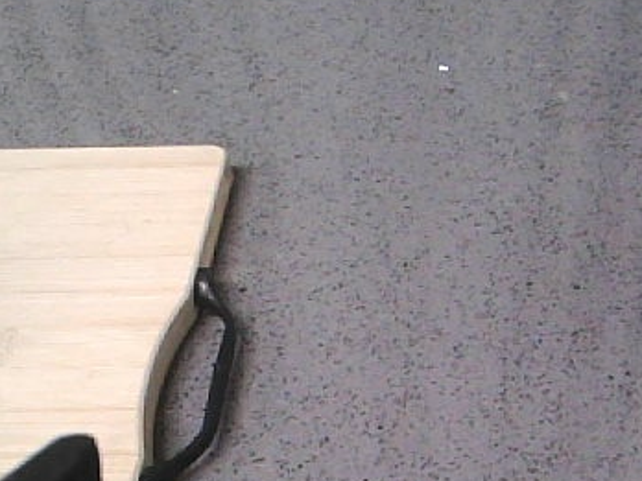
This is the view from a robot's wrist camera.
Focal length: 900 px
Q1. Camera-to-point at (600, 223) range?
A1. 41.0 cm

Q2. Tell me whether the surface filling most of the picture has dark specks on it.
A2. Yes, it does.

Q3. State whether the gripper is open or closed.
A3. It can't be determined, because too little of the gripper is clearly visible.

Q4. Which is the more faraway one, the point at (395, 122) or the point at (473, 306)?
A4. the point at (395, 122)

Q5. How far is the speckled counter @ (594, 198) to the point at (334, 109)?
A5. 15.4 cm

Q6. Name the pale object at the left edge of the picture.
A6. A wooden cutting board.

